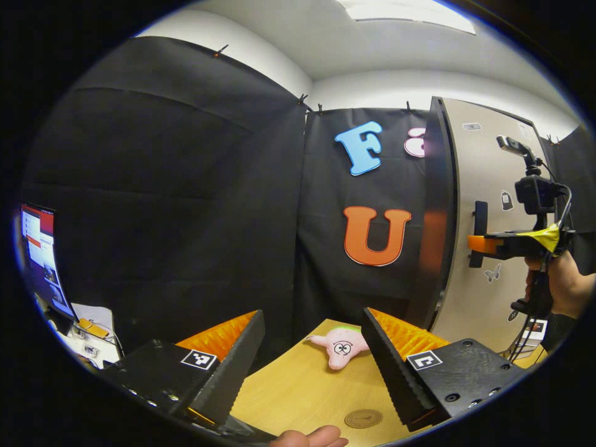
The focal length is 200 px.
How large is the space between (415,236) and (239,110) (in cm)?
101.8

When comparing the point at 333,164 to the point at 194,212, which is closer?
the point at 194,212

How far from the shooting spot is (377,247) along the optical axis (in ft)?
2.82

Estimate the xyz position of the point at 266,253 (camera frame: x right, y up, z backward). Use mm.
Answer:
(-149, -156, -897)

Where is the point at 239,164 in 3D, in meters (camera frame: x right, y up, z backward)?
(-0.250, 0.277, -0.775)

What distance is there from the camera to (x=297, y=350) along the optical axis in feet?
1.97

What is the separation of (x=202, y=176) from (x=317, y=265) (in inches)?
28.20

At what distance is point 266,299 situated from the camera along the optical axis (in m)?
0.89

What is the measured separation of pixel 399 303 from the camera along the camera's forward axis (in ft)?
2.52

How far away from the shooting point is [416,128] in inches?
34.35

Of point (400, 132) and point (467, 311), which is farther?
point (400, 132)

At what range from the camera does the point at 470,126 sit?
0.31 m

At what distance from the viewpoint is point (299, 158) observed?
1037mm

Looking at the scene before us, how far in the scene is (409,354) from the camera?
7.0 centimetres

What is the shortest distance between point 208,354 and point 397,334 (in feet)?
0.37

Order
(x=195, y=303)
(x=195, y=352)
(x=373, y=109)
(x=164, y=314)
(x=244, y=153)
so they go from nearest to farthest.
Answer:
1. (x=195, y=352)
2. (x=164, y=314)
3. (x=195, y=303)
4. (x=244, y=153)
5. (x=373, y=109)

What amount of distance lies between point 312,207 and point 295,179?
19.4 cm

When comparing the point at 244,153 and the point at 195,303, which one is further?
the point at 244,153

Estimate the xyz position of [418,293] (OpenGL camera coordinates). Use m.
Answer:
(0.396, -0.269, -0.533)

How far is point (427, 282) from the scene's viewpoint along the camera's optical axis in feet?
1.48

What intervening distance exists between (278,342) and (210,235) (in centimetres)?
77.0

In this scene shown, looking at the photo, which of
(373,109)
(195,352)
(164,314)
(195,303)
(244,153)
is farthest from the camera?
(373,109)

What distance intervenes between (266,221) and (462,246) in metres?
0.76
